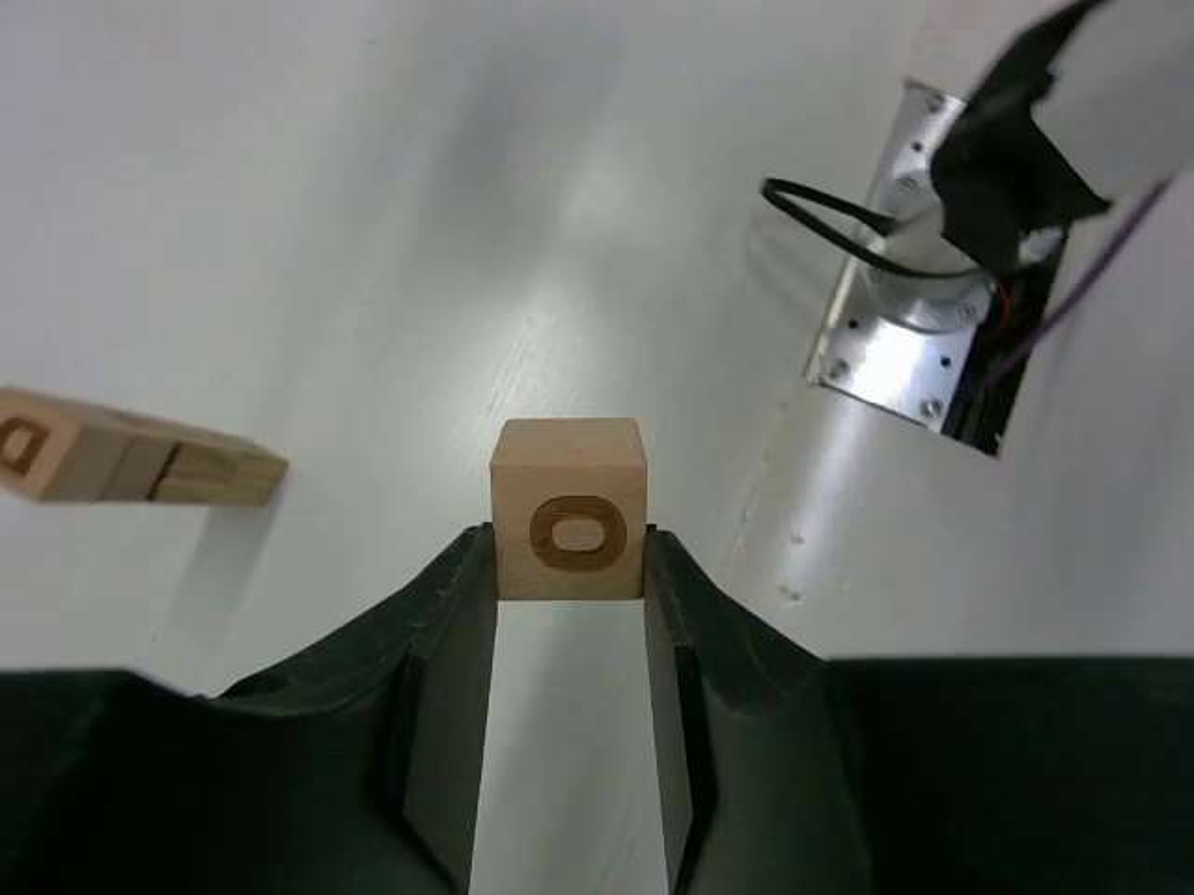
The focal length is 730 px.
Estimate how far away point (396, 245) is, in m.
0.426
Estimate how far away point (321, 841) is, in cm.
6.2
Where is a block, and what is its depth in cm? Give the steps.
Location: (568, 489)
Edge pixels: (569, 418), (569, 599)
Size in pixels = 599 - 418 = 181 px
Actual size ≈ 3.8 cm
Distance from the camera = focal length * actual size / size in pixels = 730 * 3.8 / 181 = 15.3 cm
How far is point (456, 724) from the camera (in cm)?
10.4
